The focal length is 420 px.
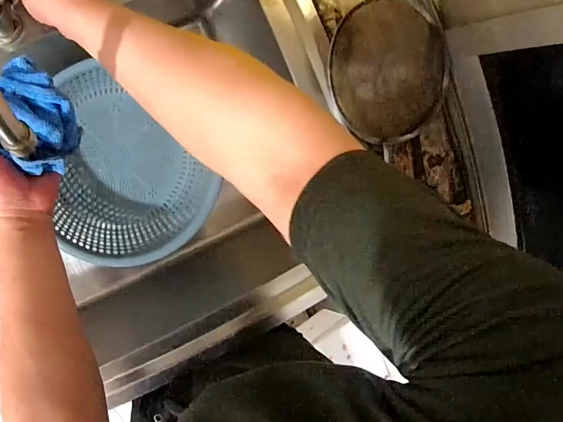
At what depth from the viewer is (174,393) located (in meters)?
0.533

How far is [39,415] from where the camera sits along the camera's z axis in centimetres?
25.8

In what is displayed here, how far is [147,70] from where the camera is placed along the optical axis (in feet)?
0.969

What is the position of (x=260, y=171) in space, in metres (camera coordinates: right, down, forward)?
(-0.015, -0.028, 0.296)

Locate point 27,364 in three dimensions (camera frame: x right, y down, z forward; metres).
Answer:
(-0.198, 0.130, 0.273)

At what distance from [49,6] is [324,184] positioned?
27.6 centimetres

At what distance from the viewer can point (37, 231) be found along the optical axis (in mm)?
330

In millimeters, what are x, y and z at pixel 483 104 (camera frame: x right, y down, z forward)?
(321, -156, 579)

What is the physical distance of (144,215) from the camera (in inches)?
28.23

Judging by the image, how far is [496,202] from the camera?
650 millimetres

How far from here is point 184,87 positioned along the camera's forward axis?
0.959 feet

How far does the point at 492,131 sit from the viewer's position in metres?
0.592

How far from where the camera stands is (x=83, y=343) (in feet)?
1.056

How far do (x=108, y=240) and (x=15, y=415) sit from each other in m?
0.419
